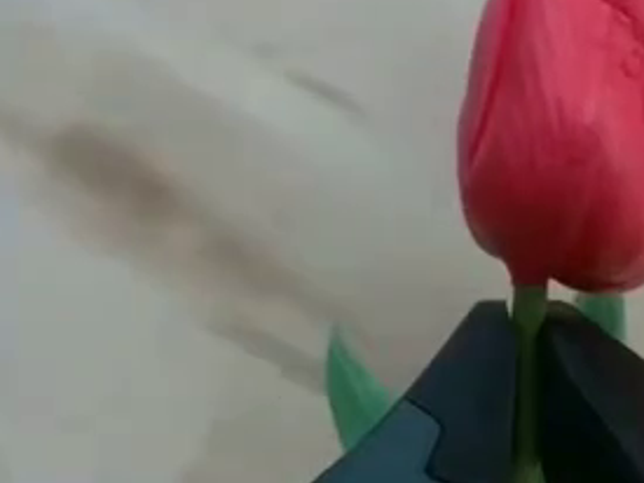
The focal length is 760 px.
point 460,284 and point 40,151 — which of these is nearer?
point 460,284

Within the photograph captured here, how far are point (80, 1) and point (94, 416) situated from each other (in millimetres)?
95

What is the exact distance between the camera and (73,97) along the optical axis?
187 mm

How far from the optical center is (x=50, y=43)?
18.9cm

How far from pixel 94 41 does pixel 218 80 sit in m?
0.032

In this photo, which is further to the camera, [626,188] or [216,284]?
[216,284]

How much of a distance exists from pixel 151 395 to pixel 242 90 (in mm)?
71

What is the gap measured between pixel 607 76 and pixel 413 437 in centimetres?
4.4

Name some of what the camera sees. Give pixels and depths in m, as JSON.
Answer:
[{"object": "flower", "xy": [603, 92], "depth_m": 0.078}]

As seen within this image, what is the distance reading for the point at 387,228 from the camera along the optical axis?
0.164 m

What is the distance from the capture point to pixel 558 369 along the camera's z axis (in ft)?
0.274

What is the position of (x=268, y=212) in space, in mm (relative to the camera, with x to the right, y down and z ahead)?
(-11, -7, 172)

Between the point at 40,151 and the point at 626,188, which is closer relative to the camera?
the point at 626,188

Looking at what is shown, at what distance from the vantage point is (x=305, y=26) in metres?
0.170

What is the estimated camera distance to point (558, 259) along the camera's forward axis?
85mm

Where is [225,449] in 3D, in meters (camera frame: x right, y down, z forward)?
(-0.020, 0.045, 0.176)

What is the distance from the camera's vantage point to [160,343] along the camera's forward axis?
0.181m

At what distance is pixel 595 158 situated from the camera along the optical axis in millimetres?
78
